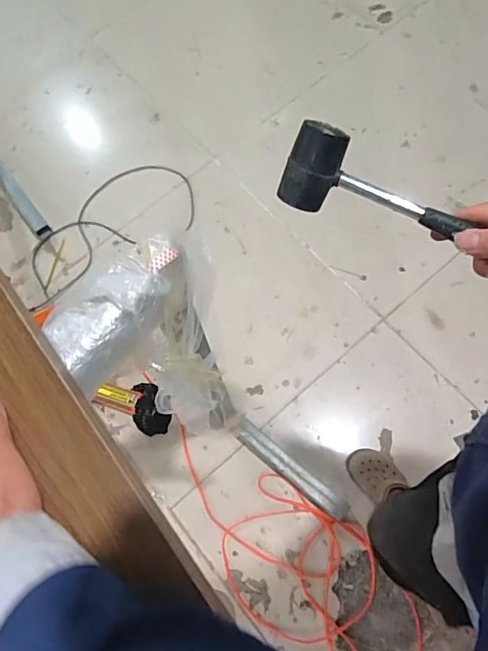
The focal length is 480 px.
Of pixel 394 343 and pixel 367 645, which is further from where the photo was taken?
pixel 394 343

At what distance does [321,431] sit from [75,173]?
1.193 metres

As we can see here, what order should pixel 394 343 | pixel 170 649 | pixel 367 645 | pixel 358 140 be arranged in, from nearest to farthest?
1. pixel 170 649
2. pixel 367 645
3. pixel 394 343
4. pixel 358 140

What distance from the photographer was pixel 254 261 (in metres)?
1.521

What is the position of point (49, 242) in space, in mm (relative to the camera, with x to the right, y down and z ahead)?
(-632, -270, 1558)

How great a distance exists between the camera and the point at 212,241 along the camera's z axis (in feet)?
5.055

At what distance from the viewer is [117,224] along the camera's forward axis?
1585 mm

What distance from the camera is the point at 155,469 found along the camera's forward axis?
1345mm

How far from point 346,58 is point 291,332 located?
1.045 meters

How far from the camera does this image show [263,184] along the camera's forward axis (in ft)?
5.192

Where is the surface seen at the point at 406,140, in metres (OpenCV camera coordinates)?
(0.547, -0.625, 1.622)

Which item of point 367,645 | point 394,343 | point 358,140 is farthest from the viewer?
point 358,140

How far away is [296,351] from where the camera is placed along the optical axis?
141.9cm

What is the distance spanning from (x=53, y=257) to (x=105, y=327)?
47.24 inches

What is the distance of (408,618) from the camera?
3.759ft

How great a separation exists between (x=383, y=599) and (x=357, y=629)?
93 mm

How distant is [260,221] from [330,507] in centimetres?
87.1

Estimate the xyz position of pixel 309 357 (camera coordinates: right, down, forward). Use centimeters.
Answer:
(19.1, 9.5, 140.6)

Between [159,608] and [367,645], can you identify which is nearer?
[159,608]

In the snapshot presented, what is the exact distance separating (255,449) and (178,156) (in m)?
1.045

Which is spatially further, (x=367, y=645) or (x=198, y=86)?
(x=198, y=86)

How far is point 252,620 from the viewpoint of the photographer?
3.979ft

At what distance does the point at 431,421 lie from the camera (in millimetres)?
1309
